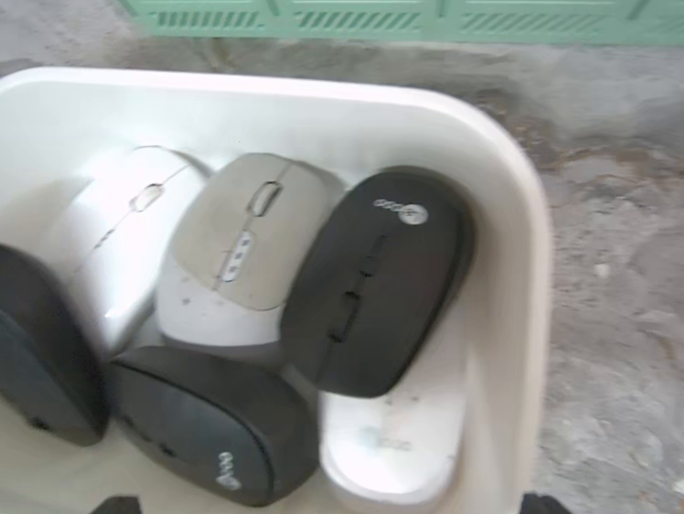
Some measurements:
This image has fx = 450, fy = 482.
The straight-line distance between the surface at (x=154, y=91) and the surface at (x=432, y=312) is 140 millimeters.
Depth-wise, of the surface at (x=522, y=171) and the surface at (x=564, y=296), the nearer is the surface at (x=522, y=171).
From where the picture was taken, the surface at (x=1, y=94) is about 189 millimeters away.
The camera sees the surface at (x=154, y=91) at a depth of 185 millimeters.
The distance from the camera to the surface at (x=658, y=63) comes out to 211 millimeters.
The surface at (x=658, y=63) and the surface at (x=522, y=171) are 121 millimeters apart.
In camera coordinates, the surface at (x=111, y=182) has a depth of 219 millimeters.
